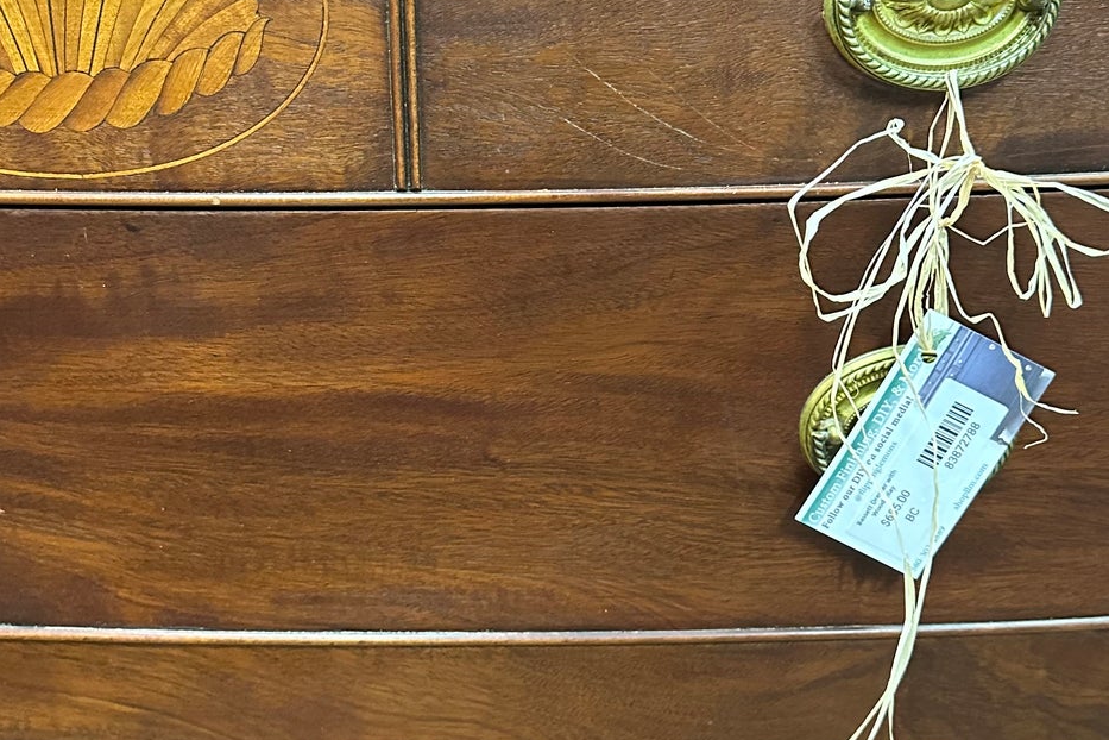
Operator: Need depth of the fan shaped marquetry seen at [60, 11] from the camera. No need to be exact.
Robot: 31in.
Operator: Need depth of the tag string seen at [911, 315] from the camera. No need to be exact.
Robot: 33in.
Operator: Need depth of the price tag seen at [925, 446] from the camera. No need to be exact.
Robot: 33in.
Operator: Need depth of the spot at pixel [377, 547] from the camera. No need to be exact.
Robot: 34in.
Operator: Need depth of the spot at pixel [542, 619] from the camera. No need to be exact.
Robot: 34in.
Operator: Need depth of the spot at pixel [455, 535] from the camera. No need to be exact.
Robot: 34in.
